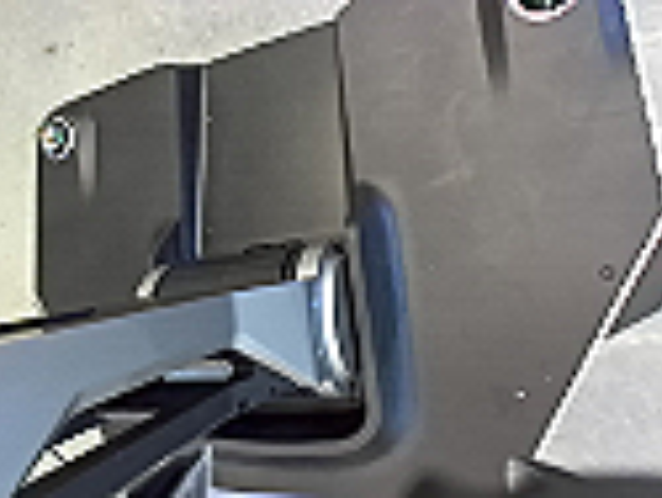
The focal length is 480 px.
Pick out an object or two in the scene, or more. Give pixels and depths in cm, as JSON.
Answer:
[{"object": "jointed bar", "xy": [87, 352], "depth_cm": 17.6}]

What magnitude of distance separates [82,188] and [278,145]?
0.825 ft

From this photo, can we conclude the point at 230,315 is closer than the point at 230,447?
Yes

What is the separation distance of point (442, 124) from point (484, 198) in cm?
7.3

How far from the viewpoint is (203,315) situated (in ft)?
0.791

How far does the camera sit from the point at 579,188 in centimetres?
37.2

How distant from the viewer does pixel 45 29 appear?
91.4 cm

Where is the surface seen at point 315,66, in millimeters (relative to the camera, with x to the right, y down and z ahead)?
(-18, -195, 509)

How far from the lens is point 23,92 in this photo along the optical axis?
93.7 centimetres

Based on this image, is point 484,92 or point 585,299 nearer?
point 585,299

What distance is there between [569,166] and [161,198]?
1.280 ft

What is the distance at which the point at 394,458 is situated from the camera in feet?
1.244

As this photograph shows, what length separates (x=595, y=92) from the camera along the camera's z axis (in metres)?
0.375

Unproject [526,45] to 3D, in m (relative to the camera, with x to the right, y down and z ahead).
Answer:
(0.155, -0.163, 0.393)

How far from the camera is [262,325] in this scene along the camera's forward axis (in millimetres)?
289

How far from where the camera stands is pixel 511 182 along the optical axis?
0.388 m

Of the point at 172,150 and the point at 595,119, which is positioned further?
the point at 172,150

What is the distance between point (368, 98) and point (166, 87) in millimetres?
244
